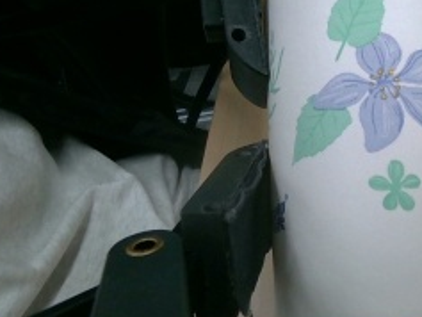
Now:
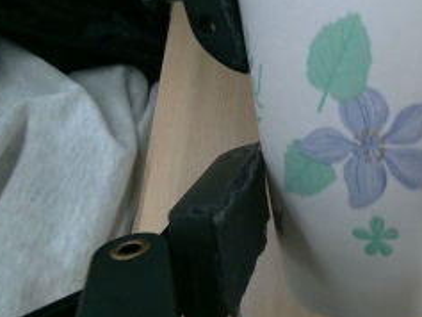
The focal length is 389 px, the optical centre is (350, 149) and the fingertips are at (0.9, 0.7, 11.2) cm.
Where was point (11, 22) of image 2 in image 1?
[83, 125]
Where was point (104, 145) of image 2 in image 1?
[152, 223]
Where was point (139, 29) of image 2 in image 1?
[176, 124]
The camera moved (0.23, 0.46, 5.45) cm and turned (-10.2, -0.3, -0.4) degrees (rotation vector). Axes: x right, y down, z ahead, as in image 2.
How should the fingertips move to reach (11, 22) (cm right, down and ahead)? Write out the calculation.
In image 1: (83, 125)
Lens distortion: small
With the camera's turn undone = (83, 125) rotated by (10.2, 0.3, 0.4) degrees = (79, 52)
Disparity in x = 79 - 11 = 68 px
Pixels from centre = 79 - 350 = -271 px
Depth = (focal length · move right - pixels from centre · move ahead) / disparity = (389 · 0.23 - (-271) · 5.45) / 68 = (89.47 - (-1476.95)) / 68 = 1566.42 / 68 = 23.0 cm
Right of the camera ≈ -20.2 cm
Down from the camera ≈ -7.6 cm
Offset = (right, down, depth) - fingertips = (-20.2, -7.6, 23.0) - (0.9, 0.7, 11.2) = (-21.1, -8.3, 11.8) cm
Would the fingertips close on that exact spot? no
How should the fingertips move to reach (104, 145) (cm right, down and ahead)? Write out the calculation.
In image 1: (152, 223)
Lens distortion: small
With the camera's turn undone = (152, 223) rotated by (10.2, 0.3, 0.4) degrees = (158, 151)
Disparity in x = 158 - 104 = 54 px
Pixels from centre = 158 - 350 = -192 px
Depth = (focal length · move right - pixels from centre · move ahead) / disparity = (389 · 0.23 - (-192) · 5.45) / 54 = (89.47 - (-1046.4)) / 54 = 1135.87 / 54 = 21.0 cm
Right of the camera ≈ -13.4 cm
Down from the camera ≈ -0.2 cm
Offset = (right, down, depth) - fingertips = (-13.4, -0.2, 21.0) - (0.9, 0.7, 11.2) = (-14.3, -0.9, 9.8) cm
Would the fingertips close on that exact spot? no
